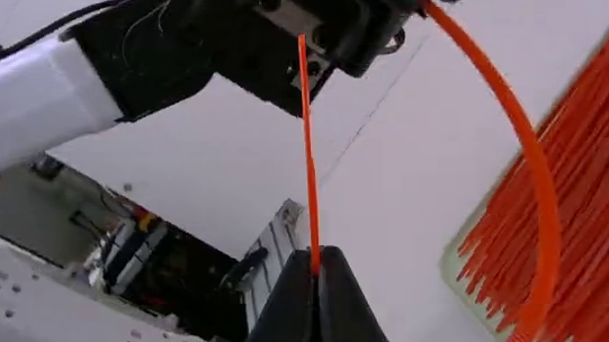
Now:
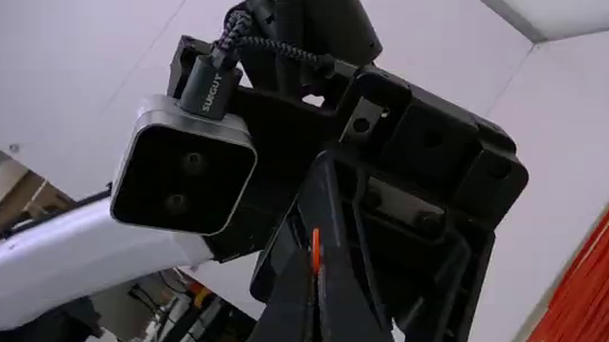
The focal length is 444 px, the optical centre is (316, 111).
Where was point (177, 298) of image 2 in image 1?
[123, 224]
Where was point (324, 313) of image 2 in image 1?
on the gripper
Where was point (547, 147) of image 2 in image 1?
[495, 54]
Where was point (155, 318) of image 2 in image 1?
[101, 244]
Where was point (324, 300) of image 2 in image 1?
on the gripper
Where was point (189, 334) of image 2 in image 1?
[136, 257]
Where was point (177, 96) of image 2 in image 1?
moved
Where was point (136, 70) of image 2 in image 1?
out of view
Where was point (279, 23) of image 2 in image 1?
moved
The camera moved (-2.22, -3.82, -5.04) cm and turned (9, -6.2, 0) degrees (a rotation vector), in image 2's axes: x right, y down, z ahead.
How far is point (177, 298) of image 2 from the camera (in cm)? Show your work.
Same point in image 1: (123, 224)
Lens distortion: small
Without the rotation = (123, 224) rotated by (-9, 6.2, 0) degrees = (169, 296)
Disparity in x = 169 − 177 = -8 px, too small to triangulate
Depth ≈ 177.5 cm
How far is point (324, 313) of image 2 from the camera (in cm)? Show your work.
Same point in image 1: it moves with the camera, so can't triangulate
Depth ≈ 6.6 cm
